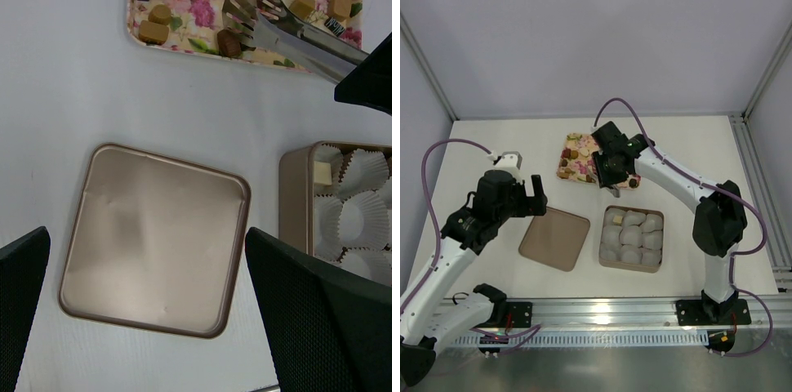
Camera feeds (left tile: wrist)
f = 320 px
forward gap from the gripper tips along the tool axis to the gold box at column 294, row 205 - 13.7 cm
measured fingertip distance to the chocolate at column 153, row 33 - 28.0 cm
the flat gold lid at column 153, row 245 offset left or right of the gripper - 0.4 cm to the right
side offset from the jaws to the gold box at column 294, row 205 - 16.0 cm to the right
